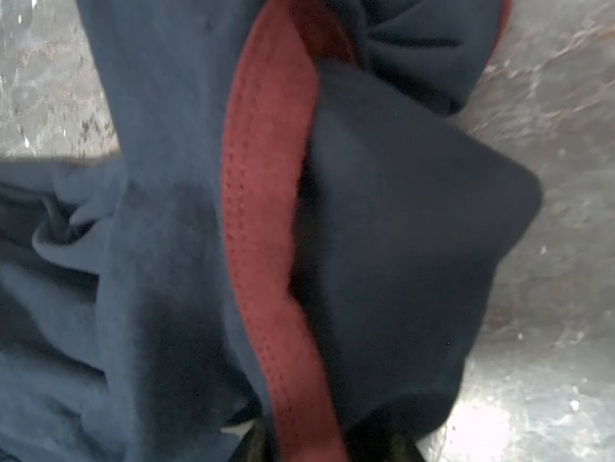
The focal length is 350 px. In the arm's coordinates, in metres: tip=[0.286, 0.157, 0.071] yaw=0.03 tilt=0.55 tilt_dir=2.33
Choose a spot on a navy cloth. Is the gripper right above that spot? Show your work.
Navy cloth: at (52, 371)
Where the gripper would land: (378, 360)
Gap right in the image: about -0.162 m
Gap up in the image: about -0.017 m
Image right, in the arm's axes = (cos(yaw), sin(yaw)) = (cos(0.03), sin(0.03)) = (1.000, 0.030)
Image up, in the arm's axes = (-sin(yaw), cos(yaw)) = (-0.030, 1.000)
Move = gap right * image right + gap up * image up = -0.162 * (1.000, 0.030) + (-0.017) * (-0.030, 1.000) = (-0.161, -0.022) m
New position = tip + move = (0.286, 0.157) + (-0.161, -0.022) = (0.125, 0.135) m
Distance to move = sqrt((-0.161)^2 + (-0.022)^2) = 0.162 m
Lined up (within 0.02 m)? 0.162 >= 0.02, so no
